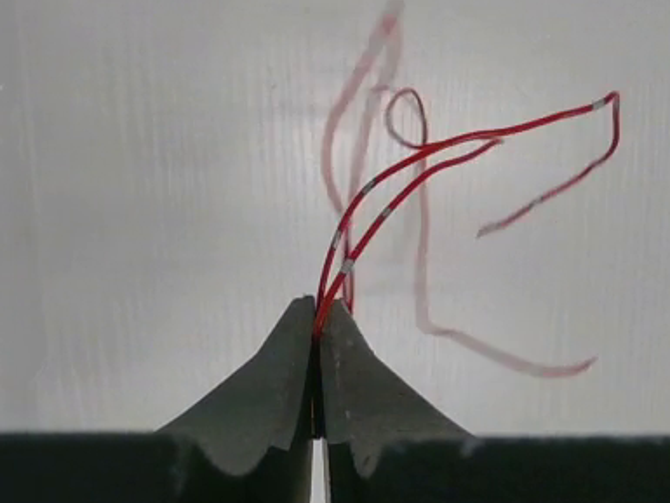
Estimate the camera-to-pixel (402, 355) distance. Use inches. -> 11.6in
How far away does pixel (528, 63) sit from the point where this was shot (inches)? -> 10.9in
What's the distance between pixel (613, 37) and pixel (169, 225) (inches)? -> 7.8in
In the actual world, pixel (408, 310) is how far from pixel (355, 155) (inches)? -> 2.7in
